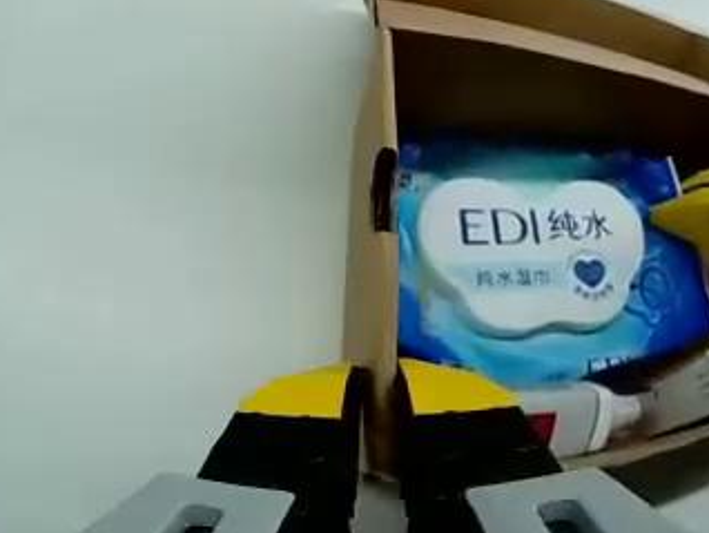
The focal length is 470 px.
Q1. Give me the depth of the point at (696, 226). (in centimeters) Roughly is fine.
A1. 19 centimeters

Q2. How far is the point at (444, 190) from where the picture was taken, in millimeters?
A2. 207 millimeters

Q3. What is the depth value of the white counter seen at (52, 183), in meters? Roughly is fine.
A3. 0.21 meters

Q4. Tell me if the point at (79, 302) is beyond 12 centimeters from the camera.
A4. Yes

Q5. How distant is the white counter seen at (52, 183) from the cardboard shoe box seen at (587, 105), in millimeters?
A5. 275 millimeters

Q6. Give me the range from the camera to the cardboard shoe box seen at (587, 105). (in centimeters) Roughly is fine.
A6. 19 centimeters

